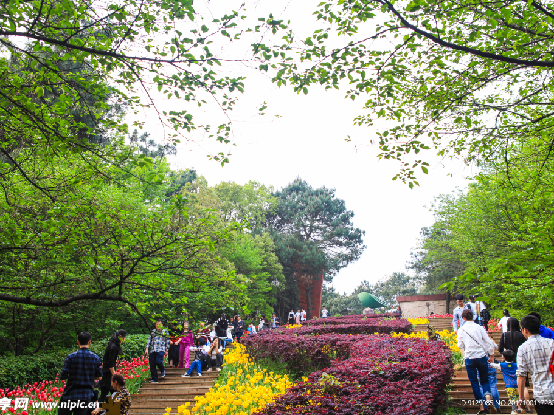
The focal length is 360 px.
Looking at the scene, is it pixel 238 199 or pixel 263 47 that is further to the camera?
pixel 238 199

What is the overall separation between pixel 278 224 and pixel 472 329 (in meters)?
32.2

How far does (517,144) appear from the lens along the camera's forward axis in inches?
269

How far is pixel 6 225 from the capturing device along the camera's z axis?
16.8 feet

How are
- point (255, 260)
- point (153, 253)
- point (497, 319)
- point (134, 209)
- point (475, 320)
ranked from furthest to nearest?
1. point (255, 260)
2. point (497, 319)
3. point (134, 209)
4. point (475, 320)
5. point (153, 253)

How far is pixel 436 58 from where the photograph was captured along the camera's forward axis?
14.2 ft

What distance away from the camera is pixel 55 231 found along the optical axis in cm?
463

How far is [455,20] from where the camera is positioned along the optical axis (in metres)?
4.40

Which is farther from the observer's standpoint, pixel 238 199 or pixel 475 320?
pixel 238 199

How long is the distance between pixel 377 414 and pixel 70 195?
4281 mm

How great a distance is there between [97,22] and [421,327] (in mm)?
17981

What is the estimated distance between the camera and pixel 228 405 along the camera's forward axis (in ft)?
20.3

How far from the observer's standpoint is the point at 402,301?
92.9ft

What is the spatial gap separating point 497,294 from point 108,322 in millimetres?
12817

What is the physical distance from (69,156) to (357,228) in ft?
111

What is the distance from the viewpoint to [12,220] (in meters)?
5.33

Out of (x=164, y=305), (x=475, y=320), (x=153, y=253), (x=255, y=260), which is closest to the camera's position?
(x=153, y=253)

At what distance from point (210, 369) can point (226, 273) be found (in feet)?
17.9

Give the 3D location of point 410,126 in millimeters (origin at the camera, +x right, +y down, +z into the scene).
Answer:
(1744, -1061, 4714)

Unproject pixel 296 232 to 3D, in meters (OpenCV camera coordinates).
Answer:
(1.90, 2.45, 35.51)

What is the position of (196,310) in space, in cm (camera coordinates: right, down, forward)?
(-420, 537, 1892)

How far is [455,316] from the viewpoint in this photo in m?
8.36

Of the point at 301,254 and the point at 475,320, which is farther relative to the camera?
the point at 301,254
